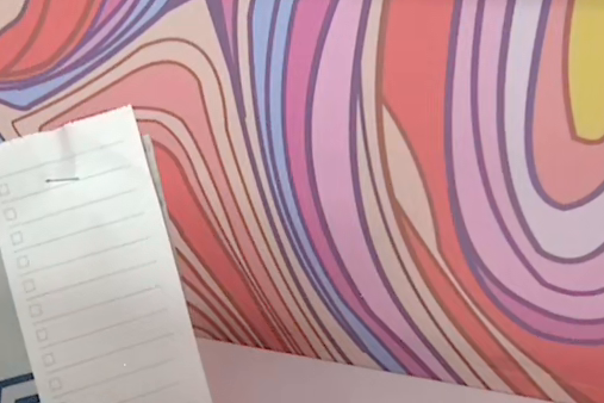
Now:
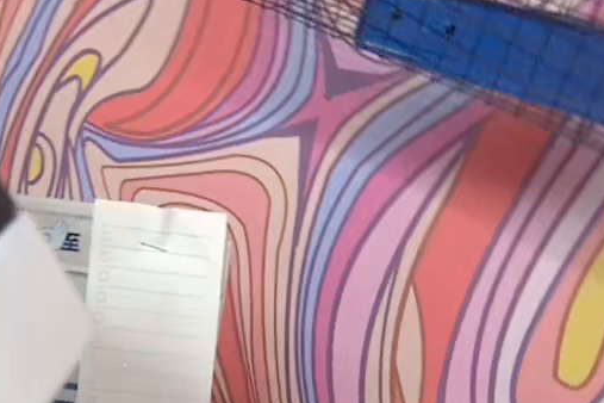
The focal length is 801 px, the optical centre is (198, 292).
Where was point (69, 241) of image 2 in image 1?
out of view
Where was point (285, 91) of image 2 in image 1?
out of view
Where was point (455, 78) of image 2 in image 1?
out of view
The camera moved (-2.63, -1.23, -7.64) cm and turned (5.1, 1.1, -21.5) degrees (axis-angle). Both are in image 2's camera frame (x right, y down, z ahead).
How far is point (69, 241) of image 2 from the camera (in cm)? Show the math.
Same point in image 1: out of view, so can't triangulate
Depth by eye ≈ 42.1 cm
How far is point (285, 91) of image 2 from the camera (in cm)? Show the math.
Same point in image 1: out of view, so can't triangulate
Depth by eye ≈ 61.0 cm
